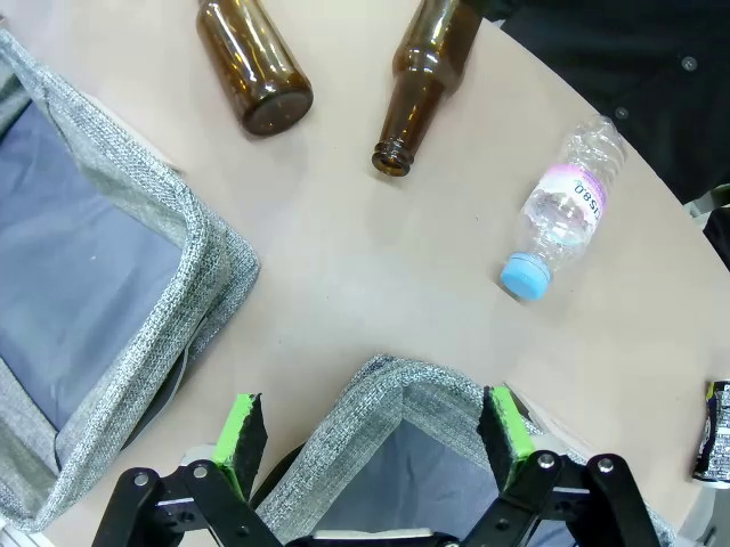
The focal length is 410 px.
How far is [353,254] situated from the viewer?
27.6 cm

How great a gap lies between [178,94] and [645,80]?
0.413 metres

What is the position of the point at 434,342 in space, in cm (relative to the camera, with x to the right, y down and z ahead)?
(4.7, 4.1, 27.5)

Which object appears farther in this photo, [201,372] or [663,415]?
[663,415]

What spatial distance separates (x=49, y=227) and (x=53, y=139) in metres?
0.075

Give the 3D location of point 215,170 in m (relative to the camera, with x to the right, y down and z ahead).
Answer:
(-0.105, -0.079, 0.270)

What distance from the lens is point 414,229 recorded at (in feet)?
0.933

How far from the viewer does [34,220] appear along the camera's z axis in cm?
23.9

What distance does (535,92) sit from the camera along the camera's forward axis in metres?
0.323

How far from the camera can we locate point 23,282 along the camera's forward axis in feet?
0.760

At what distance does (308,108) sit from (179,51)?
5.26 inches

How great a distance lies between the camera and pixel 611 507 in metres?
0.070

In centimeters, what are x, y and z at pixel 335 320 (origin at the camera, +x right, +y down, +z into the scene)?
(-1.9, 2.5, 26.7)

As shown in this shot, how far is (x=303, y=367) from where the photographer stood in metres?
0.260

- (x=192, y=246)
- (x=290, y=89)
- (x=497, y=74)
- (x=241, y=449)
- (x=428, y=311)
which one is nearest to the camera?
(x=241, y=449)

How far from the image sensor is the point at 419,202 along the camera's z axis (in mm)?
288

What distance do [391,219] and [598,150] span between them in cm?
17.2

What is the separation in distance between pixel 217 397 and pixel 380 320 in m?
0.119

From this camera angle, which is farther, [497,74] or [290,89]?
[497,74]

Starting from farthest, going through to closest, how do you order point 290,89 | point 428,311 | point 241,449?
point 428,311, point 290,89, point 241,449

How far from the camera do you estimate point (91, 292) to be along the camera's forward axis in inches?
9.54

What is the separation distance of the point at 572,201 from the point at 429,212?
0.333 feet

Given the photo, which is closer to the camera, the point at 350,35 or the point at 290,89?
the point at 290,89
